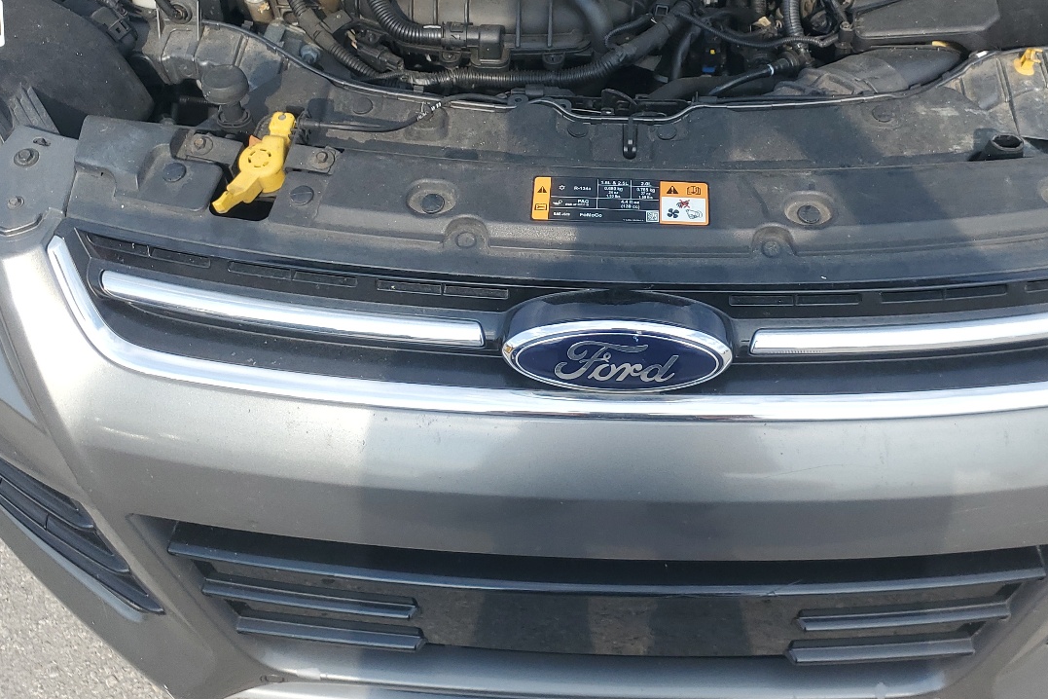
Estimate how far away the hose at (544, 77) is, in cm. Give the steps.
Endpoints: (407, 82), (688, 11)
True span ≈ 33.1 cm
Span in the image = √((688 − 407)² + (82 − 11)²) = 290 px
Focal length ≈ 1170 px
Distance from the camera = focal length × true span ÷ span in the image = 1170 × 33.1 ÷ 290 = 133.5 cm
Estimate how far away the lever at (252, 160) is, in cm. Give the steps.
Endpoints: (284, 111), (227, 212)
True span ≈ 9.8 cm
Span in the image = √((284 − 227)² + (212 − 111)²) = 116 px
Distance from the camera = focal length × true span ÷ span in the image = 1170 × 9.8 ÷ 116 = 98.8 cm
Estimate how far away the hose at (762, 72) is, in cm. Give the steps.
Endpoints: (709, 96), (805, 55)
True span ≈ 11.2 cm
Span in the image = √((805 − 709)² + (96 − 55)²) = 104 px
Distance from the camera = focal length × true span ÷ span in the image = 1170 × 11.2 ÷ 104 = 126.0 cm
